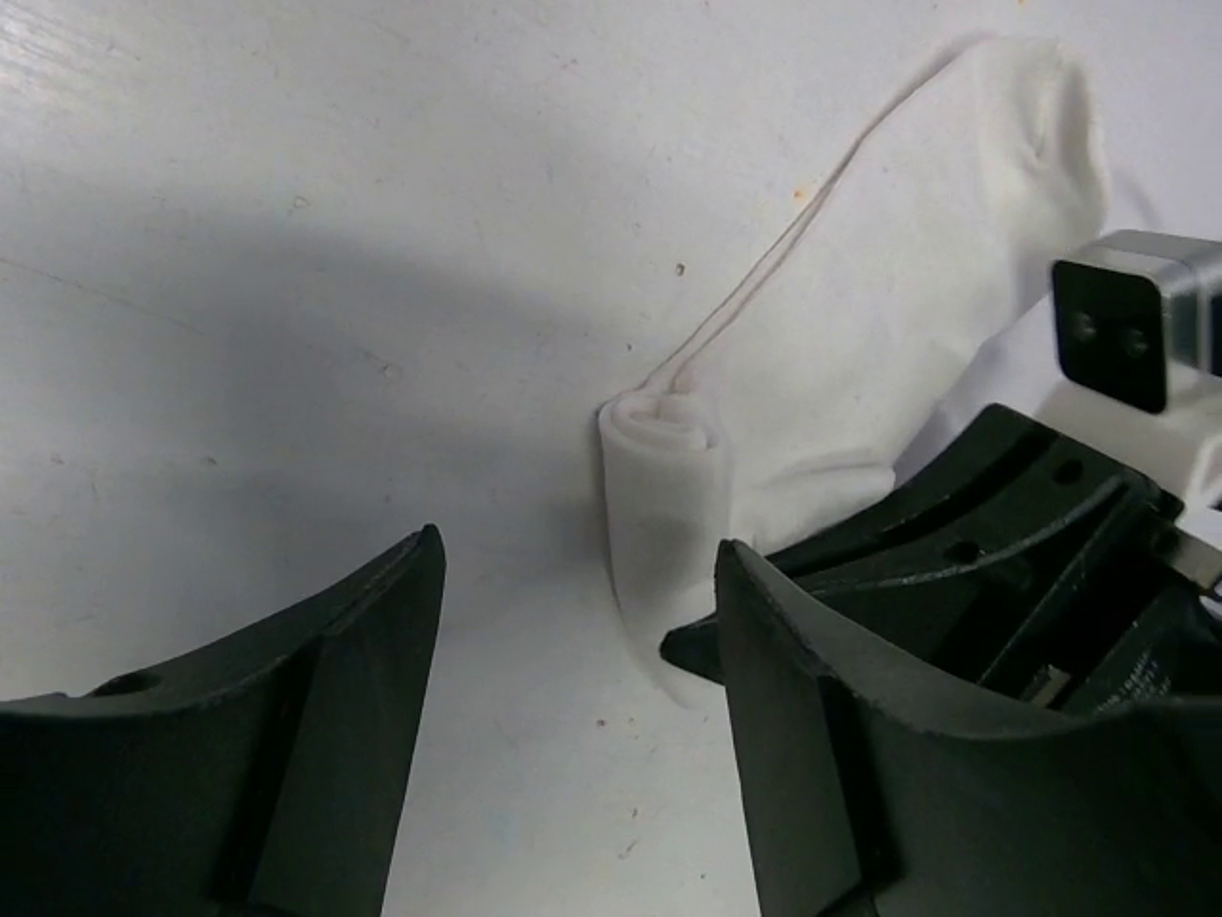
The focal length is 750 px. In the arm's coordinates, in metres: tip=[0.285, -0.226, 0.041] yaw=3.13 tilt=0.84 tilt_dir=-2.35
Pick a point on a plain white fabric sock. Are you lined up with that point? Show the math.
Plain white fabric sock: pixel (774, 425)
Going straight down, the gripper lands at: (501, 505)
Offset right in the picture: about 0.086 m
Offset up in the picture: about 0.008 m
Picture right, in the arm's axes = (cos(yaw), sin(yaw)) = (cos(3.13), sin(3.13)) = (-1.000, 0.012)
Picture up, in the arm's axes = (-sin(yaw), cos(yaw)) = (-0.012, -1.000)
Move = offset right * picture right + offset up * picture up = 0.086 * (-1.000, 0.012) + 0.008 * (-0.012, -1.000) = (-0.086, -0.007) m
New position = tip + move = (0.285, -0.226) + (-0.086, -0.007) = (0.199, -0.233) m
Length of the move = sqrt((-0.086)^2 + (-0.007)^2) = 0.086 m
Lined up (within 0.02 m)? 0.086 >= 0.02, so no
